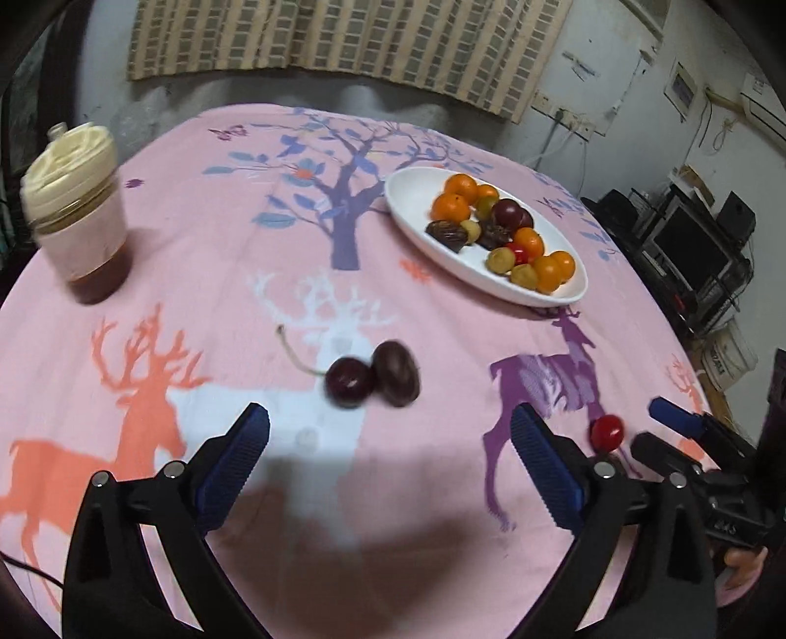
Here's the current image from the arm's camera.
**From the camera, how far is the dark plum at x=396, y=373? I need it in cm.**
16.0 cm

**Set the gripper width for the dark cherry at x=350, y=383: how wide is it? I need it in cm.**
2.9 cm

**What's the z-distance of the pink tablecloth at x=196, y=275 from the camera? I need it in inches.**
7.5 in

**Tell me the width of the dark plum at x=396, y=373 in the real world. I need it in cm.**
2.5 cm

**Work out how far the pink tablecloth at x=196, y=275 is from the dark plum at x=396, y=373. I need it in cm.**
16.3 cm

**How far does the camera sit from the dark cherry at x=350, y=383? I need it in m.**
0.158 m

